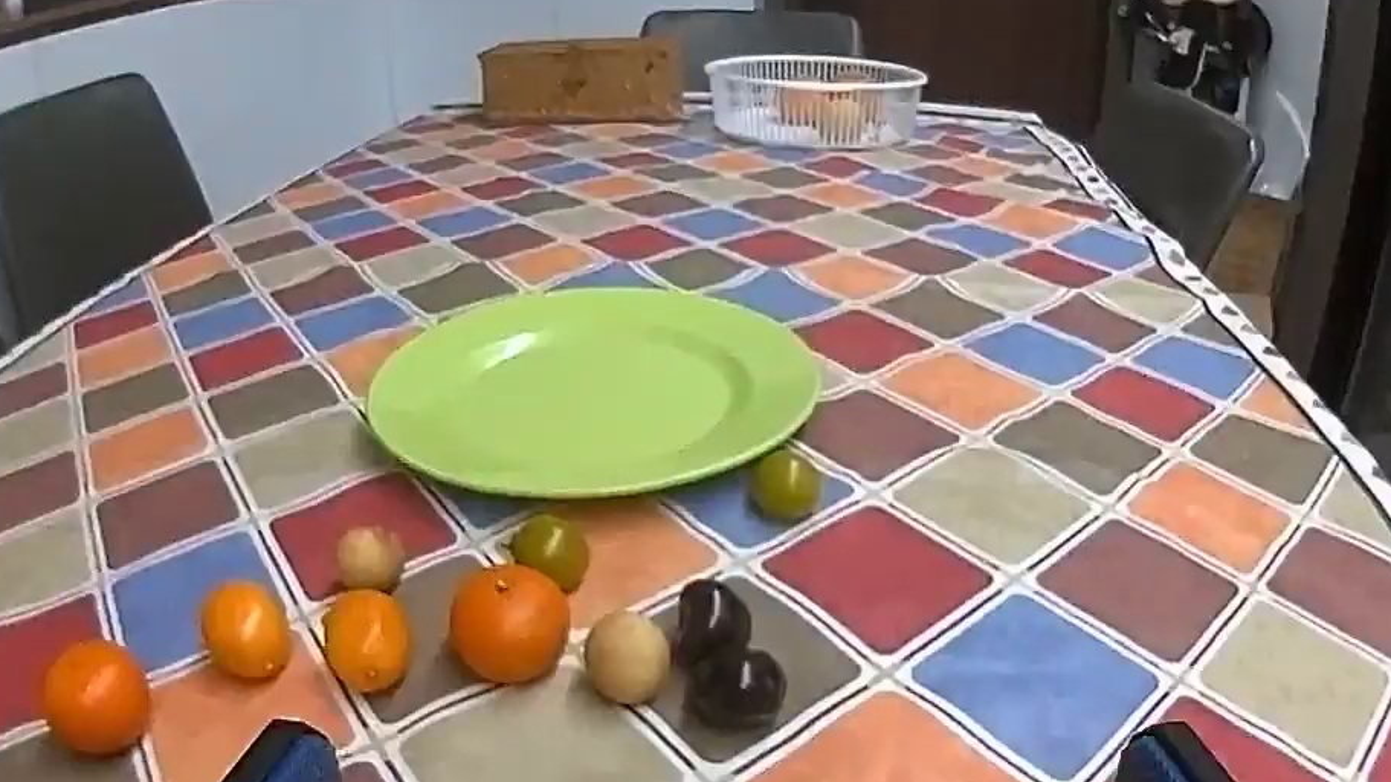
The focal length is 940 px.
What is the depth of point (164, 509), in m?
0.379
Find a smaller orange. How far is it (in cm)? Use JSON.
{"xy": [362, 623], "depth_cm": 28.5}
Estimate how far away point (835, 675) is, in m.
0.305
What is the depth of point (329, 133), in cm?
180.3
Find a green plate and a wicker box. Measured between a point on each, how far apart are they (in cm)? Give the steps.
Green plate: pixel (565, 390), depth ~ 46.9 cm
Wicker box: pixel (625, 72), depth ~ 109.3 cm
Difference in the image plane ~ 43.4 cm
Depth difference = 109.3 - 46.9 = 62.4 cm
Straight-line distance = sqrt(difference in the image plane**2 + depth difference**2) = sqrt(43.4**2 + 62.4**2) = 76.0 cm
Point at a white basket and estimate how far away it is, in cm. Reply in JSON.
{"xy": [770, 100], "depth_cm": 96.7}
